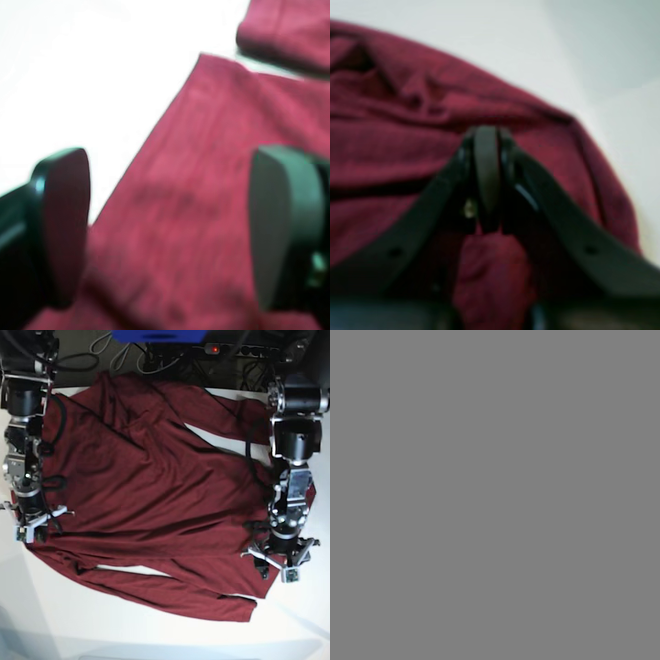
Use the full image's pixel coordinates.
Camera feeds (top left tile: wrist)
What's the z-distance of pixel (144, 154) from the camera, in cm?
20.2 centimeters.

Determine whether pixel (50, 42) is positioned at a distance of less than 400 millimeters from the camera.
Yes.

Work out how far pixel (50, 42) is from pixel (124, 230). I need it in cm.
Around 15.5 centimeters.

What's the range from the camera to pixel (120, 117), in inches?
Roughly 8.7 inches.

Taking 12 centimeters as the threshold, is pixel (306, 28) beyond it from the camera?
Yes.

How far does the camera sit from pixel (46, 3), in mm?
Its depth is about 295 millimeters.

